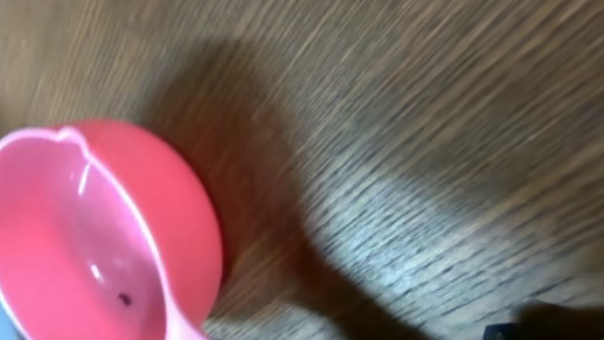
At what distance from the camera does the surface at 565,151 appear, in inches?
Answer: 4 in
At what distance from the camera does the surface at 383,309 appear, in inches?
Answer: 5 in
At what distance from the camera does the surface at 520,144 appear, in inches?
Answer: 4 in
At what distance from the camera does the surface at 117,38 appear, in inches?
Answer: 6 in
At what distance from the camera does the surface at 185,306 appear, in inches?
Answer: 5 in
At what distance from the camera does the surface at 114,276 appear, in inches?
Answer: 7 in
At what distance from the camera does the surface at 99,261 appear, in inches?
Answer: 7 in
